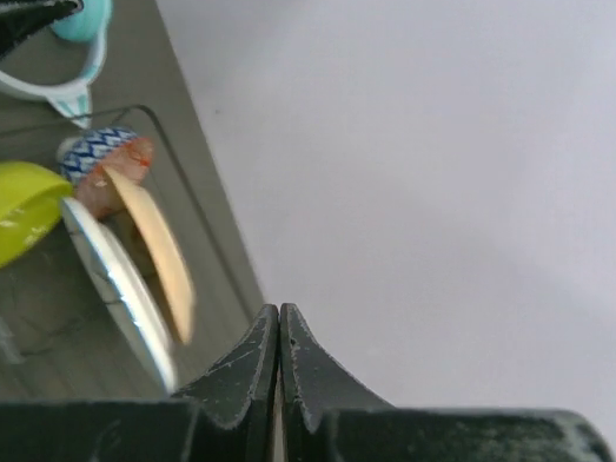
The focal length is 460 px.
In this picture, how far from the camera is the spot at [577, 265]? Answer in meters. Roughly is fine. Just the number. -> 0.56
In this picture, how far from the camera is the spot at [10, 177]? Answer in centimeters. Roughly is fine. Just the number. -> 36
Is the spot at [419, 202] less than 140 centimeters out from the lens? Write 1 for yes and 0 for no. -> 1
